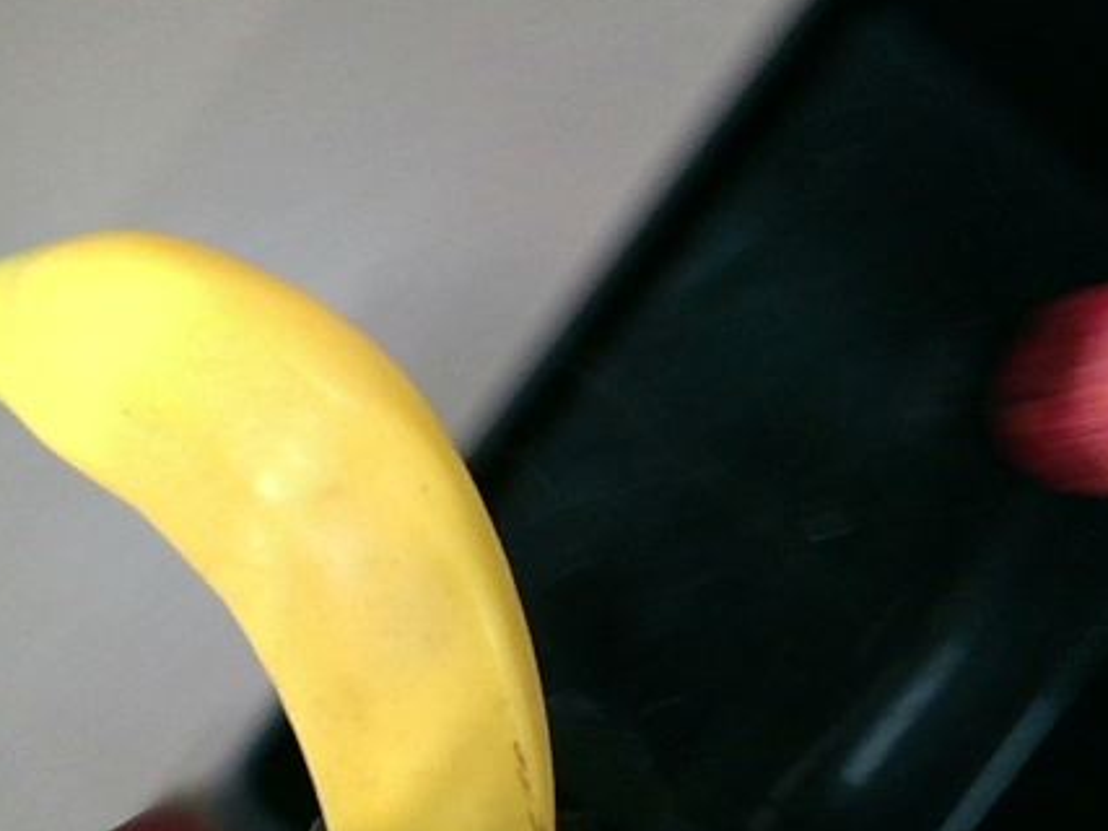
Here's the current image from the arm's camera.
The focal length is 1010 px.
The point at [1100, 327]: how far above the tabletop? 6.3 centimetres
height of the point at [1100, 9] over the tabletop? 6.8 centimetres
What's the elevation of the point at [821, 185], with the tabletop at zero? 0.0 centimetres
